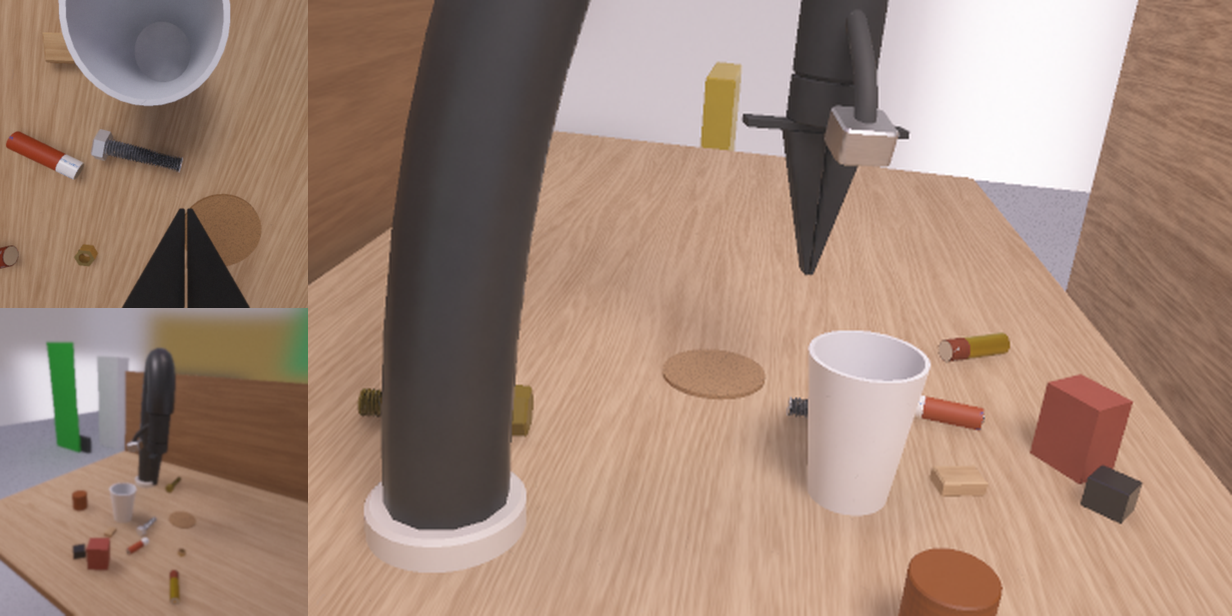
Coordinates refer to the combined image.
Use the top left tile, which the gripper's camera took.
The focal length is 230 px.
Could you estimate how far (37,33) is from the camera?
8.56 inches

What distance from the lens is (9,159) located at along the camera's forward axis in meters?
0.252

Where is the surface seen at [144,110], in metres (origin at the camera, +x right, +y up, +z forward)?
(-0.007, 0.040, 0.223)

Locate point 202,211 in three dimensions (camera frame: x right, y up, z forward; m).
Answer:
(0.052, -0.059, 0.238)

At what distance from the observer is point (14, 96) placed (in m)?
0.235

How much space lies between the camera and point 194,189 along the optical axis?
0.778 ft

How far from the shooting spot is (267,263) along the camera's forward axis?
25.0cm

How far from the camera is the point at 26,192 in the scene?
0.852 feet

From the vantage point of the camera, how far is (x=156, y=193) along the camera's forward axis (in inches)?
9.58

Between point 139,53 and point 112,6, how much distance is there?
61 mm

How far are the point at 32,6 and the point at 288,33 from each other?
0.219m

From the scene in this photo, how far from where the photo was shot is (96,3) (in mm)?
133

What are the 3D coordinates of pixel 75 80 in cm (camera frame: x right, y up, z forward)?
(-6.9, 6.6, 22.4)

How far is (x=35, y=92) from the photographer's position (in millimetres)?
231

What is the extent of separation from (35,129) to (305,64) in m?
0.258
